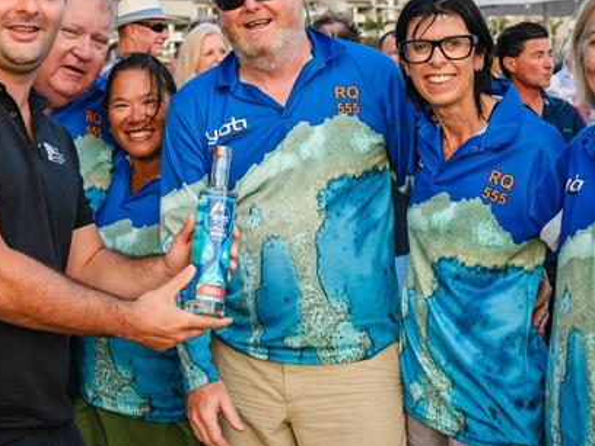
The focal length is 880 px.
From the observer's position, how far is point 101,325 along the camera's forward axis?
2.00m

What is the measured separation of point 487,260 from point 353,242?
1.42ft

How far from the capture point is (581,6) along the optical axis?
2654 mm

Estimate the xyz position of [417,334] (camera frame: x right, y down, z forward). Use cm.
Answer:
(38, 35, 287)

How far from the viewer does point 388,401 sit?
296 cm

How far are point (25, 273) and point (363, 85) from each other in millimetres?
1468

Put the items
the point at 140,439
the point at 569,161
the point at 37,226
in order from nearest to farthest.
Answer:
the point at 37,226, the point at 569,161, the point at 140,439

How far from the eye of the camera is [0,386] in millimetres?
2096

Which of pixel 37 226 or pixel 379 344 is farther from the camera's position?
pixel 379 344

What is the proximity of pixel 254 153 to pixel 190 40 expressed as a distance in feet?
7.00

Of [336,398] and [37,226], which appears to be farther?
[336,398]

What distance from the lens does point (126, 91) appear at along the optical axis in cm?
318

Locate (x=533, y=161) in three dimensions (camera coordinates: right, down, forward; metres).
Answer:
(0.72, -0.19, 2.73)

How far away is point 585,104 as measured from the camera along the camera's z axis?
2668 mm

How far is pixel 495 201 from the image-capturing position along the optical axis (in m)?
2.70

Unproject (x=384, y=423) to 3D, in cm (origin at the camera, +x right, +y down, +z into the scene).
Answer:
(28, 65, 295)

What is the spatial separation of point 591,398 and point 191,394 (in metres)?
1.22

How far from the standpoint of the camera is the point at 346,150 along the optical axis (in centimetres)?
289

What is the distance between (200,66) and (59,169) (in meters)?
2.56

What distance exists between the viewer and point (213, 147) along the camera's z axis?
295 centimetres

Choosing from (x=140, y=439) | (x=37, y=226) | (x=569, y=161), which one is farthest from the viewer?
(x=140, y=439)

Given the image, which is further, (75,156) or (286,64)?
(286,64)

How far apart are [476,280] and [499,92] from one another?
644mm
